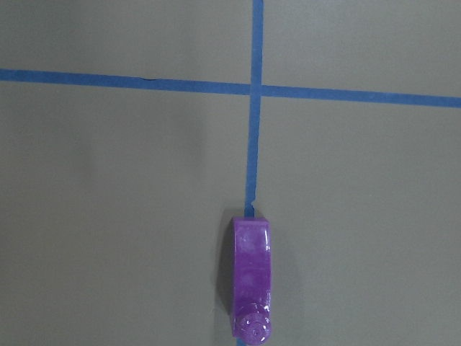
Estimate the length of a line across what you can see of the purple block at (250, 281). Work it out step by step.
True span: about 3.1 cm
Edges: (233, 281), (270, 281)
Span in pixels = 270 - 233 = 37 px
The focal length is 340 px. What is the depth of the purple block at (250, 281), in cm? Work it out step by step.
Distance = focal length * true span / span in pixels = 340 * 3.1 / 37 = 28.5 cm
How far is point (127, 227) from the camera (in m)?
0.303
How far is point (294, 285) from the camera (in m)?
0.318
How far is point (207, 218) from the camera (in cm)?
30.9
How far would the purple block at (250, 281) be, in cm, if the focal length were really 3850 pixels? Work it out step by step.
Distance = focal length * true span / span in pixels = 3850 * 3.1 / 37 = 322.6 cm
